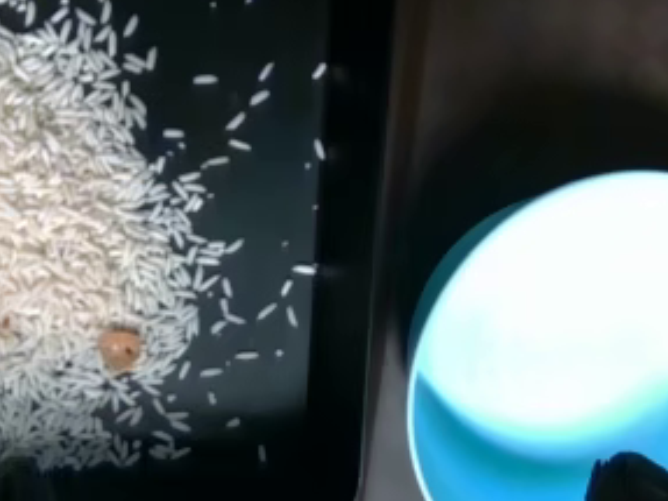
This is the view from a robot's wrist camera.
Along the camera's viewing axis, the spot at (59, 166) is 20.6 centimeters out.
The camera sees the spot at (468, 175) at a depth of 23.4 centimeters.
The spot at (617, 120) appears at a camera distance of 23.9 centimeters.
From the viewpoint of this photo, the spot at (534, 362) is 24.7 centimeters away.
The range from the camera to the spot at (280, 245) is 22.7 centimeters.
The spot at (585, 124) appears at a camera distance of 23.7 centimeters.
